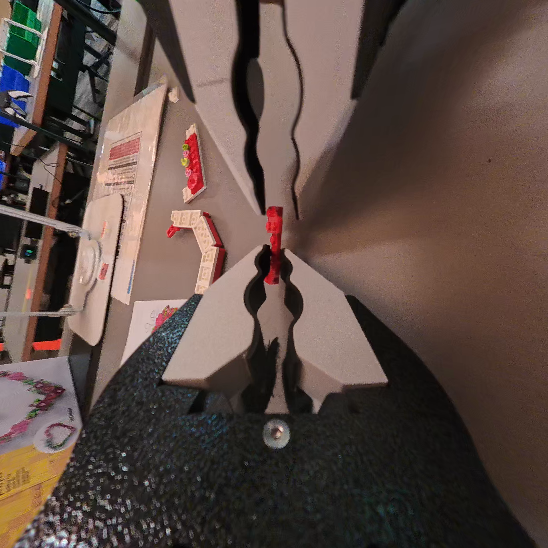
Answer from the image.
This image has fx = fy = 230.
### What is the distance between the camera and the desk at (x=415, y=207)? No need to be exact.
117 mm

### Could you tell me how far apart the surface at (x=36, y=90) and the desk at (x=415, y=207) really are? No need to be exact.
1769 mm

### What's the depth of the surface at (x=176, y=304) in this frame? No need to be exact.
229 mm

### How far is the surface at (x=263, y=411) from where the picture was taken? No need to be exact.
155 mm

